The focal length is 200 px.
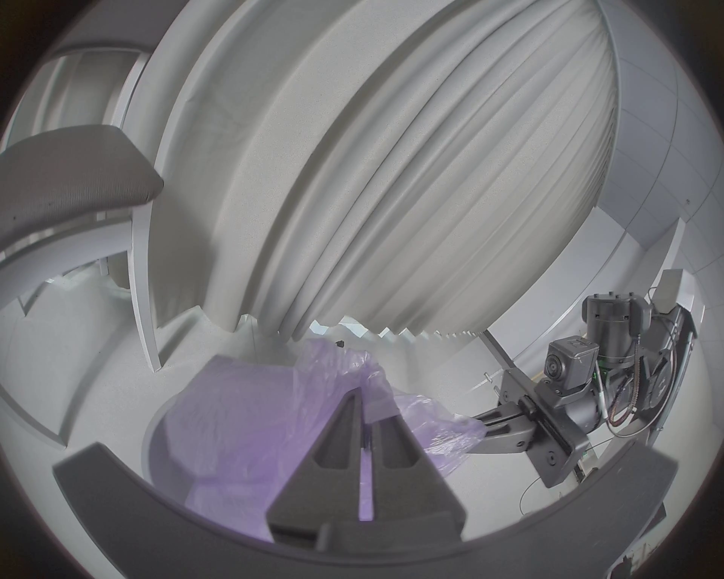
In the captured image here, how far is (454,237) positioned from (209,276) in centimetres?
81.4

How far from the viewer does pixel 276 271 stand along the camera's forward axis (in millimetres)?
507

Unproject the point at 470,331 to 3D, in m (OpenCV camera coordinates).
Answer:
(1.348, 0.509, 2.222)

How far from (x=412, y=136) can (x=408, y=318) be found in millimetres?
841

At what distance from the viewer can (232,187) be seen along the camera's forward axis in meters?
0.331

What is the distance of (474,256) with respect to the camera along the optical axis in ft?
2.914

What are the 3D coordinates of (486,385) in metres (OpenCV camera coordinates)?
(1.100, 0.836, 1.441)

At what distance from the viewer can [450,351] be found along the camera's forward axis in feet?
4.812

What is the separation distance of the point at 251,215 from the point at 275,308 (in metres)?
0.268

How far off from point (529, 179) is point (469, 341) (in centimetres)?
185.5

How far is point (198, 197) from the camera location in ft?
0.916

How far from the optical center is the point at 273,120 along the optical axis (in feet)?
0.877

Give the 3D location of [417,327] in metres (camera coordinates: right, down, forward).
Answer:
(0.344, 0.224, 1.170)

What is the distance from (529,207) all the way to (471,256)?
18.72 inches

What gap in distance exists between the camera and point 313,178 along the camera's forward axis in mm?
395

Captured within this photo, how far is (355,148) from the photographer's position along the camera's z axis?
34.4 cm

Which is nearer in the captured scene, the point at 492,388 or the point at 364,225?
the point at 364,225

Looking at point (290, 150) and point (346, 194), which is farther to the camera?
point (346, 194)

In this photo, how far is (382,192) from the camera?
380mm

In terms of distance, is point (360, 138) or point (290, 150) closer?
point (290, 150)

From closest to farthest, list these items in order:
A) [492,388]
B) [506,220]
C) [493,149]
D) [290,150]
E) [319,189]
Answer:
[290,150] < [319,189] < [493,149] < [506,220] < [492,388]

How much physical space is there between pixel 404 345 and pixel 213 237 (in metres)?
1.056

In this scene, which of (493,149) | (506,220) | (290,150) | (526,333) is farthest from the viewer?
(526,333)
